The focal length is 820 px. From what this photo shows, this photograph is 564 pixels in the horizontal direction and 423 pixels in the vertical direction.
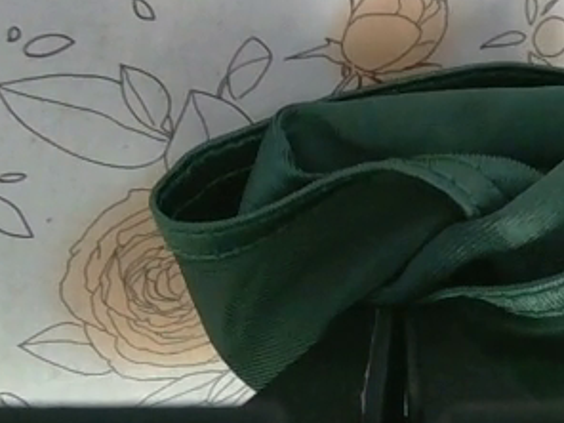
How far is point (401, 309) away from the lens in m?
0.116

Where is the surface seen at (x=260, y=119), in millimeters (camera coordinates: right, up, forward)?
(-3, 15, 134)

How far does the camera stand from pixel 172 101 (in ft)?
0.425

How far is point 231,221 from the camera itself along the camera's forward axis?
0.120m

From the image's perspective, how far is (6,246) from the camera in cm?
13.6

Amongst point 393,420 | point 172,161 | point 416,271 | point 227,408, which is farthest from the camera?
point 172,161

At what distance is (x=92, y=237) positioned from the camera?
0.138 meters

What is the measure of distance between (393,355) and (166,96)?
55 millimetres

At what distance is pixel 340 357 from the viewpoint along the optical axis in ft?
0.325

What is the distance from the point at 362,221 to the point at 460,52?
3.9cm

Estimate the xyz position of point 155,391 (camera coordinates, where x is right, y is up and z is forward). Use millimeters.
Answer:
(-22, -33, 158)

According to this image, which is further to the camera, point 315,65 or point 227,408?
point 315,65

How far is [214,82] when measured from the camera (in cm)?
12.9

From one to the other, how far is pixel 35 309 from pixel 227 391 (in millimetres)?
40

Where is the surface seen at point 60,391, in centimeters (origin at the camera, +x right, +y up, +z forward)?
(-3.8, -3.1, 15.3)

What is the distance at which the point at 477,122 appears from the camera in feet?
0.401

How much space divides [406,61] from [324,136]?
0.065ft

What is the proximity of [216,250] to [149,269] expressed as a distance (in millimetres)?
25

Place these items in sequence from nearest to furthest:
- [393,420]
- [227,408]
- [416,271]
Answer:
[227,408] < [393,420] < [416,271]

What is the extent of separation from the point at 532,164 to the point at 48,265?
0.079 meters

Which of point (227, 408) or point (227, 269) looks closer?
point (227, 408)

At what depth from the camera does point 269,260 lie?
0.121 meters
